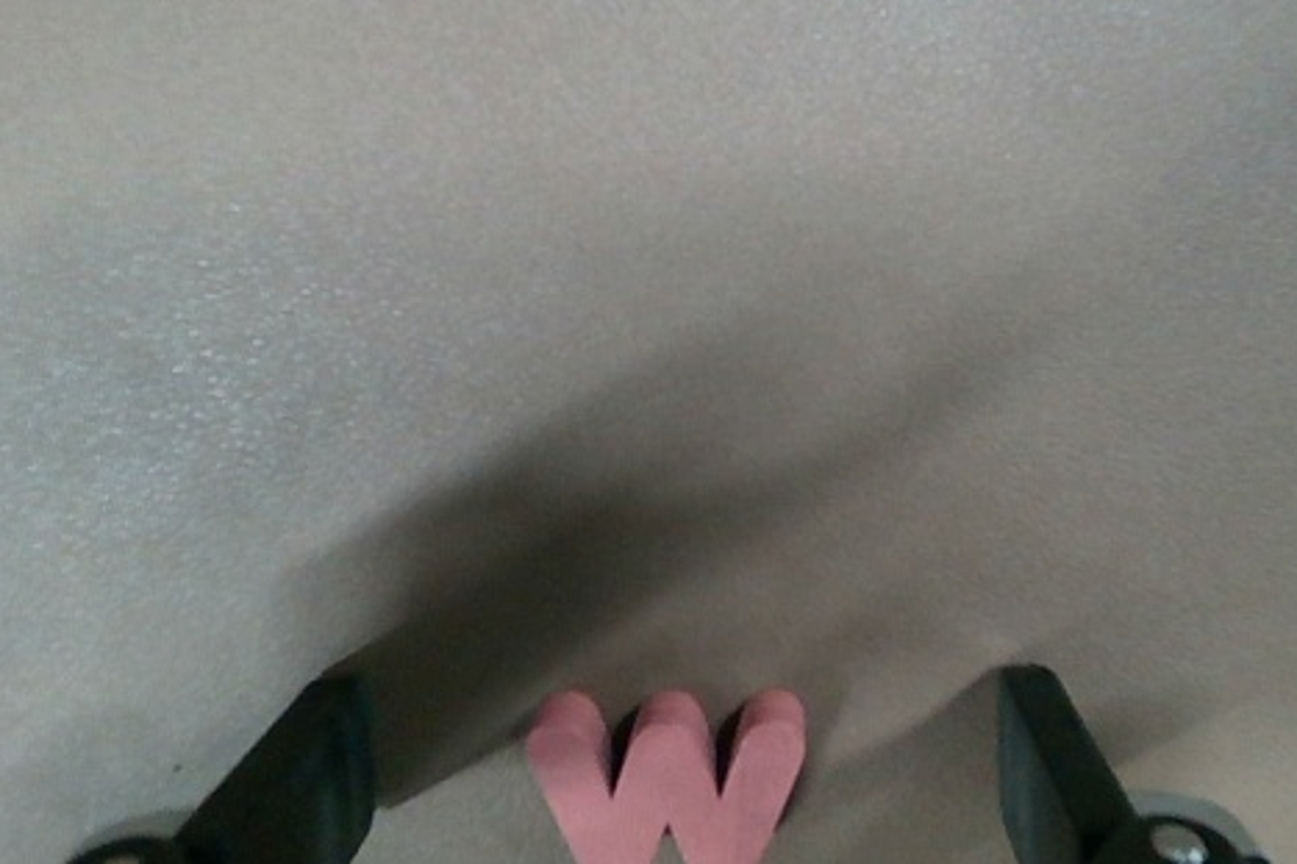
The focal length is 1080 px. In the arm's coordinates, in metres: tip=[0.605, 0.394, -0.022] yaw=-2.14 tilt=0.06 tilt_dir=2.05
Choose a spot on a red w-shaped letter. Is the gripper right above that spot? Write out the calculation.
Red w-shaped letter: at (667, 790)
Where the gripper would land: (684, 687)
Gap right in the image ~ 0.000 m
Gap up in the image ~ 0.000 m
Image right, in the arm's axes = (cos(yaw), sin(yaw)) = (cos(-2.14), sin(-2.14)) = (-0.539, -0.842)
Image up, in the arm's axes = (-sin(yaw), cos(yaw)) = (0.842, -0.539)
Move = gap right * image right + gap up * image up = 0.000 * (-0.539, -0.842) + 0.000 * (0.842, -0.539) = (0.000, 0.000) m
New position = tip + move = (0.605, 0.394) + (0.000, 0.000) = (0.605, 0.394) m
Distance to move = sqrt(0.000**2 + 0.000**2) = 0.000 m
Lined up (within 0.02 m)? 0.000 < 0.02, so yes
